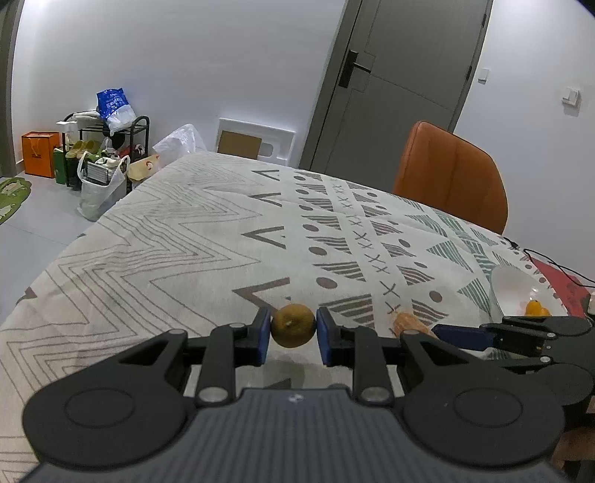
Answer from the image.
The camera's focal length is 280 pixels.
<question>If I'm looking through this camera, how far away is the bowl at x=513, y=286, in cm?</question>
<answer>I'd say 28.3 centimetres.</answer>
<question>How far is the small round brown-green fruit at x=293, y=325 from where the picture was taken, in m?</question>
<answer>Depth: 0.130 metres.</answer>
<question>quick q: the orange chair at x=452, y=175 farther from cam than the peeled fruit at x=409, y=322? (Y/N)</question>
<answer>Y.</answer>
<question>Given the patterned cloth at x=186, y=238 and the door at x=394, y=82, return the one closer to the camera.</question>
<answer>I'd say the patterned cloth.</answer>
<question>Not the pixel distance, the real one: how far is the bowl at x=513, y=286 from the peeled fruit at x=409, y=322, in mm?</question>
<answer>217 millimetres or so.</answer>
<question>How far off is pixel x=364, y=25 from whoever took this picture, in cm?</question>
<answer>I'd estimate 114.6 centimetres.</answer>
